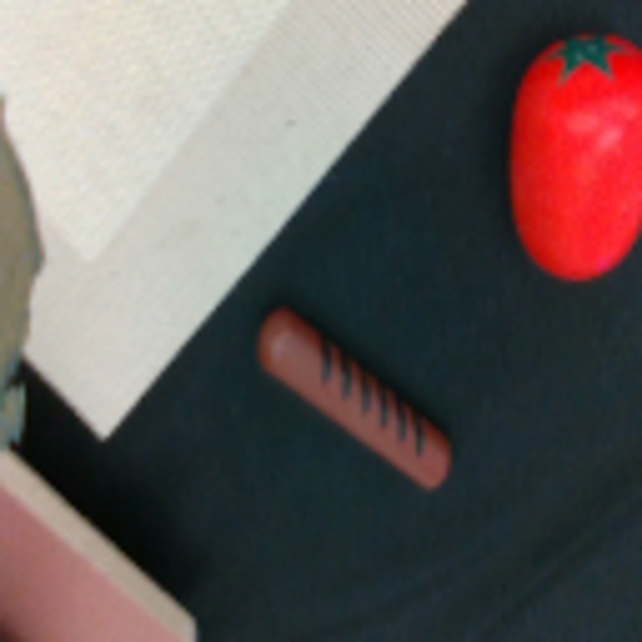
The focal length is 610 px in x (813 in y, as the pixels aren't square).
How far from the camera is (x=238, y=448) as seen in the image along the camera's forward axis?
303 mm

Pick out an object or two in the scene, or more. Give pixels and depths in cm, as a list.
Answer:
- tomato (579, 157): 24.8 cm
- sausage (358, 398): 29.0 cm

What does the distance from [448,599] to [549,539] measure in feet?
0.196

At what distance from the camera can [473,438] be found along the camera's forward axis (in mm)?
314

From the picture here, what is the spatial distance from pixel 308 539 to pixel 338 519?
0.019 metres

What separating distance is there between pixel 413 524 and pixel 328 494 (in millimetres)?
48

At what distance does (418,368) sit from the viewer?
30.2 centimetres

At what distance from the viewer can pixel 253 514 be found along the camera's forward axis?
318 millimetres

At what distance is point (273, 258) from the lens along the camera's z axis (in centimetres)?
27.9

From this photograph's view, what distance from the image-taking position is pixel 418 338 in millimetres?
296

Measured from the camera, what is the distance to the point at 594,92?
244 millimetres

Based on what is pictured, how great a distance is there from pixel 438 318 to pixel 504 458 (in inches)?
2.78

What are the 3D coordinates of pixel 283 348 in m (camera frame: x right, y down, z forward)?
(-0.017, 0.007, 0.275)

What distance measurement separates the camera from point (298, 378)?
0.914 ft

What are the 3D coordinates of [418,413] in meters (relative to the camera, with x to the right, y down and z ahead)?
(0.051, 0.033, 0.313)
